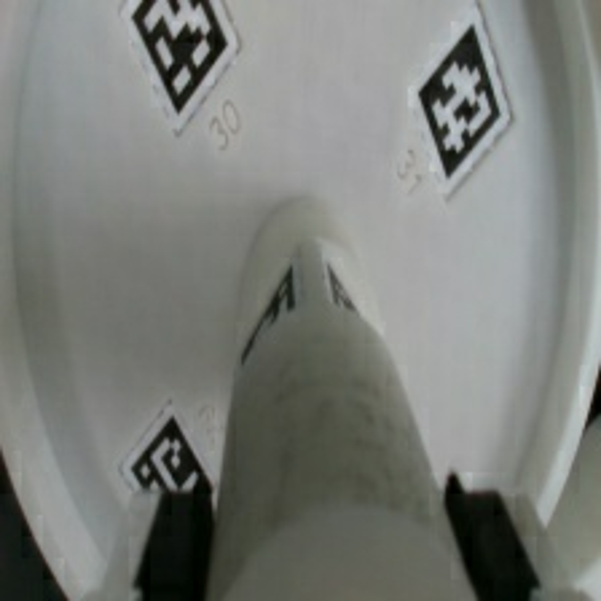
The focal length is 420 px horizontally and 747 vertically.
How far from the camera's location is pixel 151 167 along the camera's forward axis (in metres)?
0.136

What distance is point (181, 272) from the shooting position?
14.4 cm

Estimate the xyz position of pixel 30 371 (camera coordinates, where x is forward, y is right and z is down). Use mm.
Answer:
(144, -93, 14)

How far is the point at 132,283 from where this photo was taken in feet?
0.472

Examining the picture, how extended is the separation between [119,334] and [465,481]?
13.4 centimetres

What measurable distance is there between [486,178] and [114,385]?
5.35 inches

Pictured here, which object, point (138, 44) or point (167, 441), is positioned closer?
point (138, 44)

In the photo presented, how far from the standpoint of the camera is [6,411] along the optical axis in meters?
0.137

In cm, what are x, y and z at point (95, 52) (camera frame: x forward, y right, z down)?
(12.8, -6.3, -4.1)

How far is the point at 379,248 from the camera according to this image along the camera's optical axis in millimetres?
148

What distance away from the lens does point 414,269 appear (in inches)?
5.91

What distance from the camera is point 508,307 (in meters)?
0.155

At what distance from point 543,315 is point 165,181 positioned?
0.137 meters

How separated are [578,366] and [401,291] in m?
0.063

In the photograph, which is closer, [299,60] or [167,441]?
[299,60]

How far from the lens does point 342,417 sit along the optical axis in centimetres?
7.2

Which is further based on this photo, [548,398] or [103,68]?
[548,398]

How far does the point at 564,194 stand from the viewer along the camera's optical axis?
146 millimetres

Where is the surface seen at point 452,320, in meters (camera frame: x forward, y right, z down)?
(0.155, 0.054, 0.005)

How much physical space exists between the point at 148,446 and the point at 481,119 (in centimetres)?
13.3

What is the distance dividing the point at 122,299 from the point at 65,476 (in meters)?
0.043
